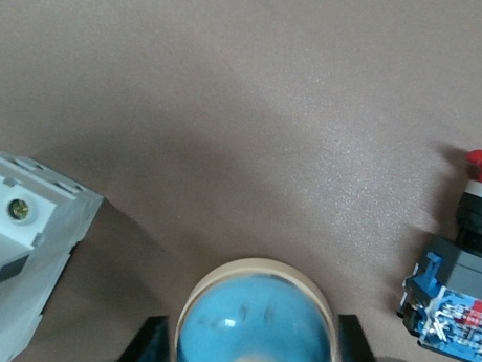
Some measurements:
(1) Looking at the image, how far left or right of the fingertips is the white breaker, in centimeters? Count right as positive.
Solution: -7.1
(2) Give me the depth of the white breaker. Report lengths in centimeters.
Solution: 12.5
